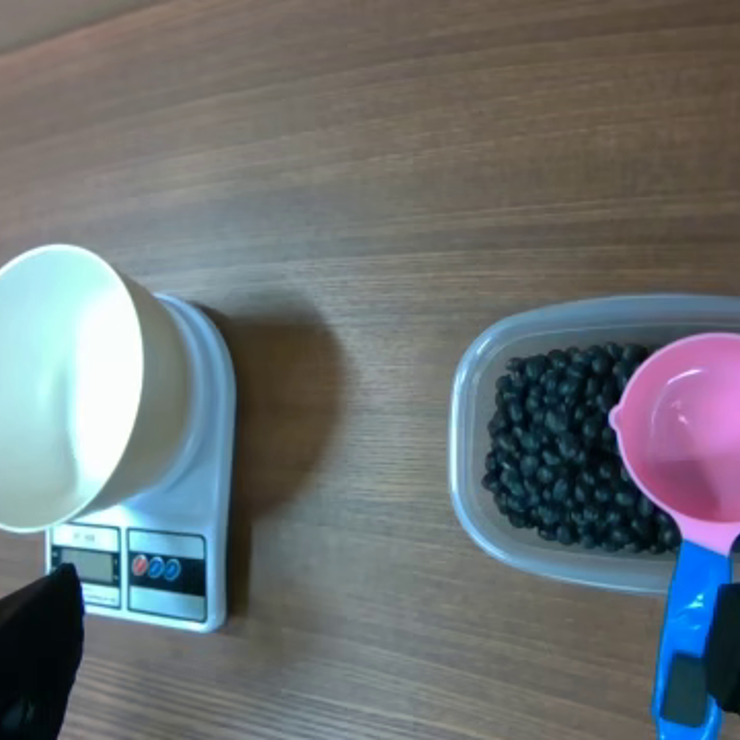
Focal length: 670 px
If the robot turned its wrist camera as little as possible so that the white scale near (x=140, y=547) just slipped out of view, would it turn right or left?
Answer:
right
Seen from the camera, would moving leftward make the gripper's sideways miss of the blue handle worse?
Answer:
yes
